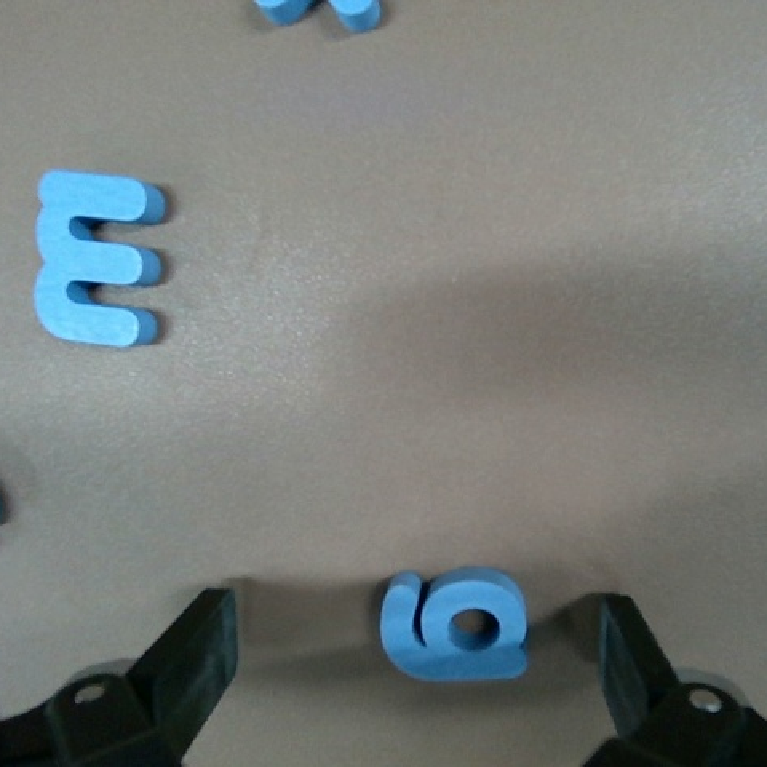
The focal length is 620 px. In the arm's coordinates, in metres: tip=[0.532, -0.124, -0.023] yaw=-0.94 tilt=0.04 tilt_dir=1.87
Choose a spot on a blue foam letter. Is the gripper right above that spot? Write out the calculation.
Blue foam letter: pixel (425, 643)
Going straight down, the gripper lands at: (418, 624)
Error right in the image ~ 0.005 m
Error up in the image ~ 0.006 m (measured parallel to the ground, though from here the point appears below the landing spot)
Image right, in the arm's axes = (cos(yaw), sin(yaw)) = (cos(-0.94), sin(-0.94)) = (0.590, -0.808)
Image up, in the arm's axes = (-sin(yaw), cos(yaw)) = (0.808, 0.590)
Move = error right * image right + error up * image up = 0.005 * (0.590, -0.808) + 0.006 * (0.808, 0.590) = (0.008, -0.001) m
New position = tip + move = (0.532, -0.124) + (0.008, -0.001) = (0.540, -0.125) m
Length of the move = sqrt(0.008**2 + (-0.001)**2) = 0.008 m
Lined up (within 0.02 m)? 0.008 < 0.02, so yes
